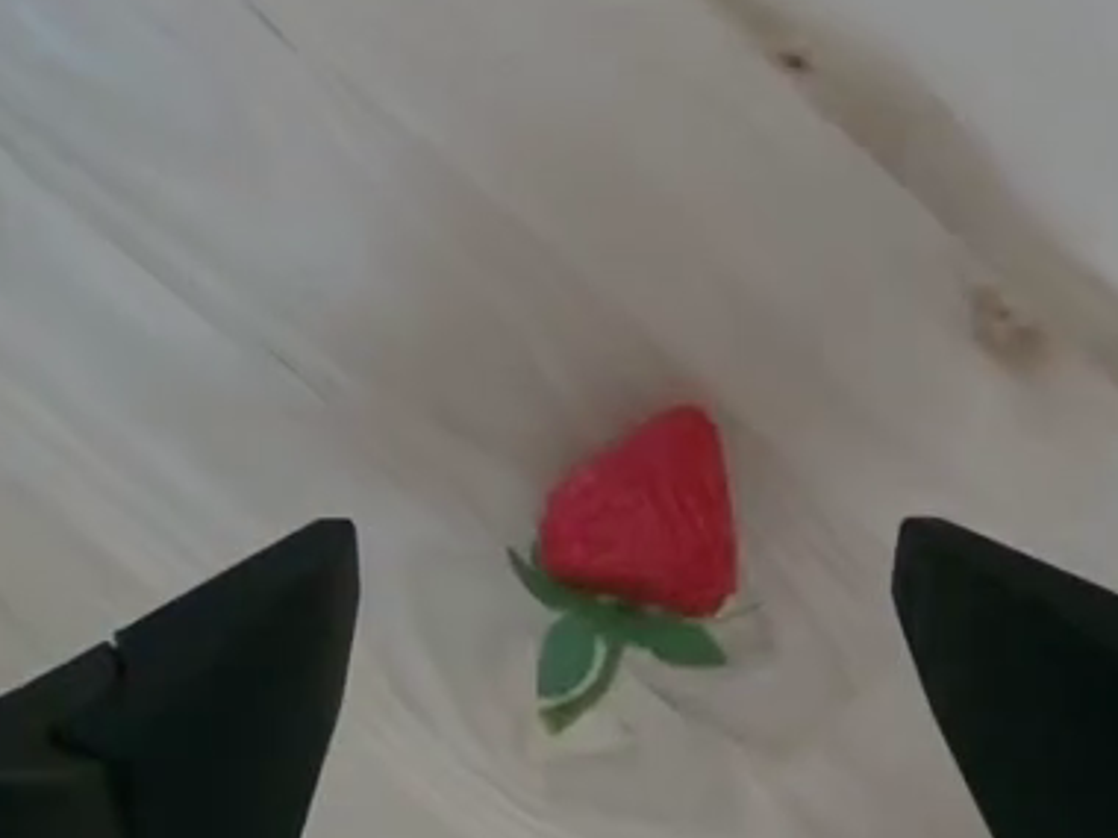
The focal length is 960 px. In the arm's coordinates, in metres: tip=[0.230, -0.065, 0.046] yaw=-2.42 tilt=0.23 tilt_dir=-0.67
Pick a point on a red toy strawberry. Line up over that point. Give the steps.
Red toy strawberry: pixel (636, 554)
Where the gripper would land: (626, 502)
Error right in the image ≈ 0.002 m
Error up in the image ≈ -0.007 m
Image right, in the arm's axes = (cos(yaw), sin(yaw)) = (cos(-2.42), sin(-2.42)) = (-0.751, -0.661)
Image up, in the arm's axes = (-sin(yaw), cos(yaw)) = (0.661, -0.751)
Move = error right × image right + error up × image up = 0.002 × (-0.751, -0.661) + (-0.007) × (0.661, -0.751) = (-0.006, 0.004) m
Target = tip + move = (0.230, -0.065) + (-0.006, 0.004) = (0.224, -0.061) m
Distance to move = √((-0.006)² + 0.004²) = 0.007 m
Already lined up (within 0.02 m)? 0.007 < 0.02, so yes
